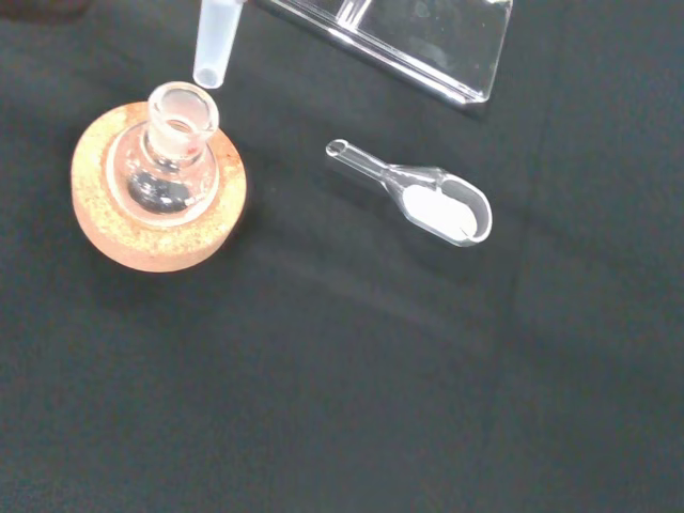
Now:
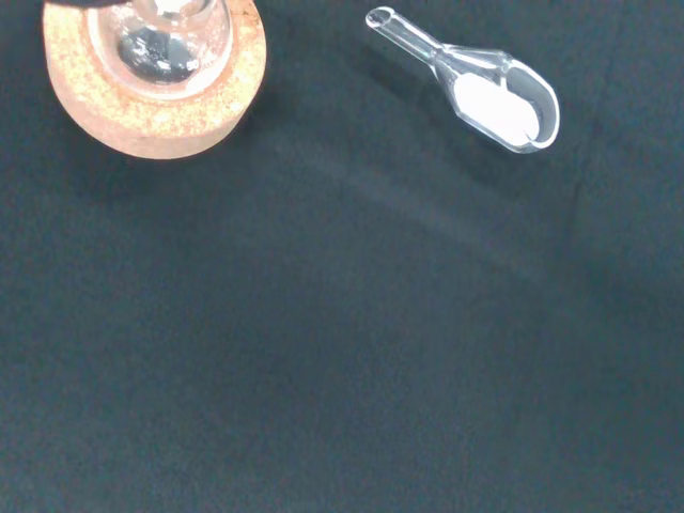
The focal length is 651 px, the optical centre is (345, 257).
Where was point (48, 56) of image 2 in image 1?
[75, 199]
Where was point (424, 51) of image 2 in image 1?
[375, 171]
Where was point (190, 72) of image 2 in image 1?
[188, 206]
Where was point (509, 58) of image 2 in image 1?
[444, 172]
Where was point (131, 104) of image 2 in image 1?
[142, 232]
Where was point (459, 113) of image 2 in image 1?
[408, 217]
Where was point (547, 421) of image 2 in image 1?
[506, 476]
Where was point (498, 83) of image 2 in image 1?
[437, 192]
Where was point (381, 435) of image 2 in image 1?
[358, 495]
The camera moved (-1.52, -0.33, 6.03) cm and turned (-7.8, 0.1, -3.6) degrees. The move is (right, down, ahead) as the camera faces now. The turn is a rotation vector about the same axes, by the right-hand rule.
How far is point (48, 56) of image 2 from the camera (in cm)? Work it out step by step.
In image 1: (75, 199)
Lens distortion: small
Without the rotation = (75, 199) rotated by (7.8, -0.1, 3.6) degrees = (74, 90)
Disparity in y = 90 - 56 = 34 px
Pixels from centre = 90 - 257 = -167 px
Depth = (focal length * move down - pixels from centre * move ahead) / disparity = (651 * (-0.33) - (-167) * 6.03) / 34 = (-214.83 - (-1007.01)) / 34 = 792.18 / 34 = 23.3 cm
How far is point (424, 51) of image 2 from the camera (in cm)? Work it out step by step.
In image 1: (375, 171)
Lens distortion: small
Without the rotation = (375, 171) rotated by (7.8, -0.1, 3.6) degrees = (383, 81)
Disparity in x = 383 - 424 = -41 px
Pixels from centre = 383 - 345 = 38 px
Depth = (focal length * move right - pixels from centre * move ahead) / disparity = (651 * (-1.52) - 38 * 6.03) / (-41) = (-989.52 - 229.14) / (-41) = -1218.66 / (-41) = 29.7 cm
